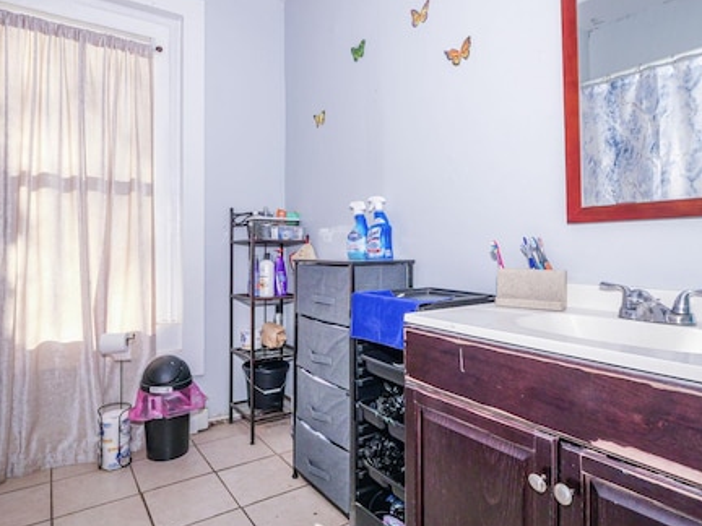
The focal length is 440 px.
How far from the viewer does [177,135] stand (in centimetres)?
247

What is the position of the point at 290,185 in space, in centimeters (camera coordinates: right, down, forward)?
(-40, -50, 279)

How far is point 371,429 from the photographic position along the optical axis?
1686 millimetres

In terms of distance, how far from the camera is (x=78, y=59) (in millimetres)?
2165

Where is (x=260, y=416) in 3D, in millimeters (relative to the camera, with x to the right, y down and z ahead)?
(-526, 880, 2546)

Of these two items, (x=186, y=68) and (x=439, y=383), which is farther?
(x=186, y=68)

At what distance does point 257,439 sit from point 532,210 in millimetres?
1911

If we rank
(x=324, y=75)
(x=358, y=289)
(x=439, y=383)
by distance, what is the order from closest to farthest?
(x=439, y=383) → (x=358, y=289) → (x=324, y=75)

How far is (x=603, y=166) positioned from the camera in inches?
48.6

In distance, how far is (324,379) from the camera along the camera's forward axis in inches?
71.5

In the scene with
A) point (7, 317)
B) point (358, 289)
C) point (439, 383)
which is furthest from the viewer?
point (7, 317)

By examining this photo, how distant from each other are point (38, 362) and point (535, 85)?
2.49 meters

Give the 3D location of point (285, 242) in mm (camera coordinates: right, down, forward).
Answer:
(-400, -126, 2605)

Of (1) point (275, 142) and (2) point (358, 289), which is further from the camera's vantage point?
(1) point (275, 142)

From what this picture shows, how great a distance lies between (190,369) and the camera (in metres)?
2.53

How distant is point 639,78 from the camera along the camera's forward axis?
1158 mm

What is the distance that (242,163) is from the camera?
2.68 m

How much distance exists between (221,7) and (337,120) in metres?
1.09

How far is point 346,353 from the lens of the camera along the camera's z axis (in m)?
1.68

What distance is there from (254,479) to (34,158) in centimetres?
187

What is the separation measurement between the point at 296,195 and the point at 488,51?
148 centimetres

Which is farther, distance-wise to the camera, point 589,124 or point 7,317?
point 7,317

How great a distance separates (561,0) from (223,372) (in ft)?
8.05
